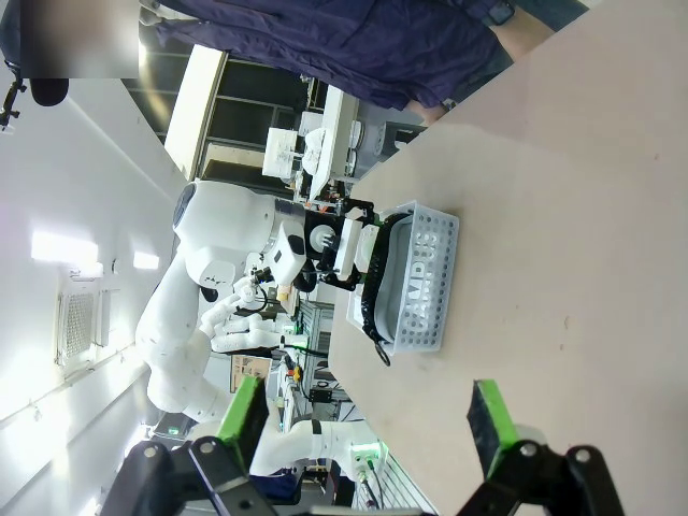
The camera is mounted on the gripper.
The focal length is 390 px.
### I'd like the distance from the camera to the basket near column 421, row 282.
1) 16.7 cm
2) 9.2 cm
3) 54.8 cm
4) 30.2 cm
3) 54.8 cm

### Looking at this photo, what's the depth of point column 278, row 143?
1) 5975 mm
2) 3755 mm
2) 3755 mm

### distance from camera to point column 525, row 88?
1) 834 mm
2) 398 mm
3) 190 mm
2) 398 mm

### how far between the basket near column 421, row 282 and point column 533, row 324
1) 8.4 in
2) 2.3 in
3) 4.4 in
1) 8.4 in

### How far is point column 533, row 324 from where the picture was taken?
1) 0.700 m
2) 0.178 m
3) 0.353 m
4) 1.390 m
3) 0.353 m

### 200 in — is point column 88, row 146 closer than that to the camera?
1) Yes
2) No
1) Yes

